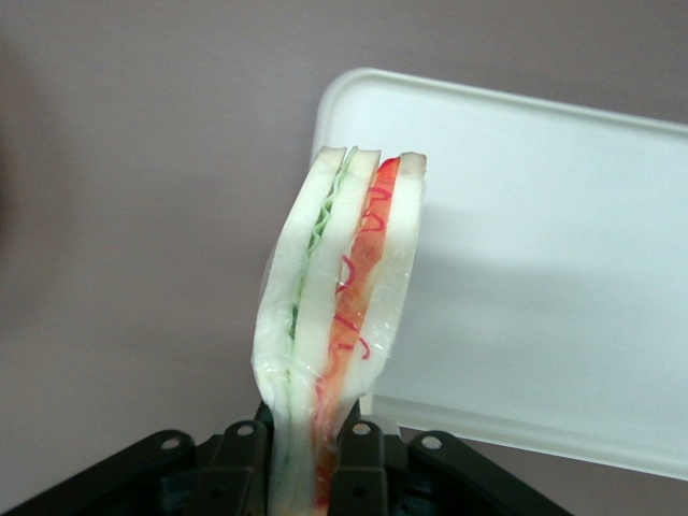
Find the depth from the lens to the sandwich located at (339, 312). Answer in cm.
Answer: 13.6
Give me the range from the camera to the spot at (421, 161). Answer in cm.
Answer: 16.7
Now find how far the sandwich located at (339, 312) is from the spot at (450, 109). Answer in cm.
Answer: 22.0
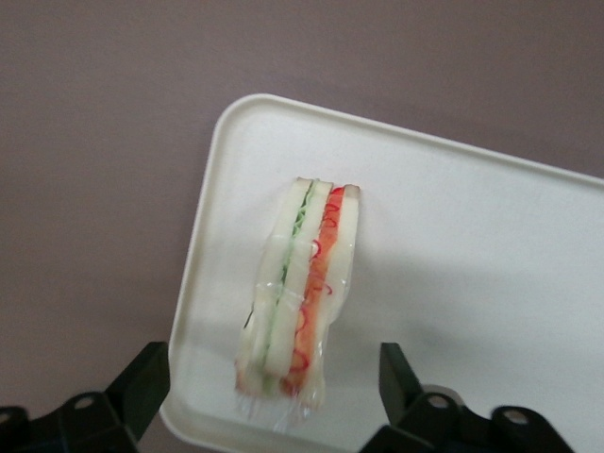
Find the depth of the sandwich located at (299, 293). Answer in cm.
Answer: 19.4
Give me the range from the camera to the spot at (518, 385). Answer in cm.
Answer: 27.6
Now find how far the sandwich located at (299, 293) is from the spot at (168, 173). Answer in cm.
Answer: 14.6
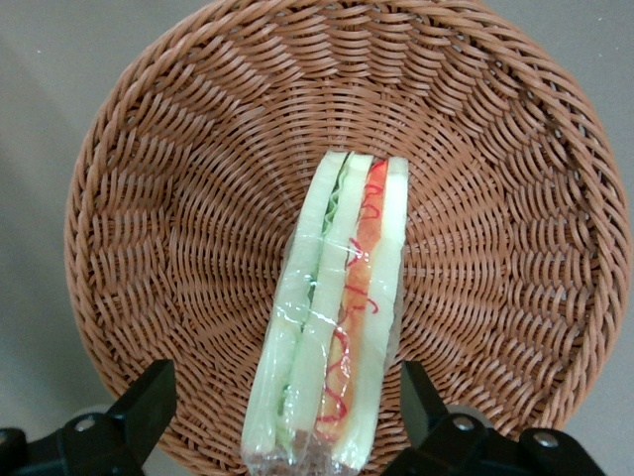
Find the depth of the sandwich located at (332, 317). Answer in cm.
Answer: 15.6
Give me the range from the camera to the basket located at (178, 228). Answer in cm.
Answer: 24.7
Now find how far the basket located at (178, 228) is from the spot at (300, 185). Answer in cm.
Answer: 8.4
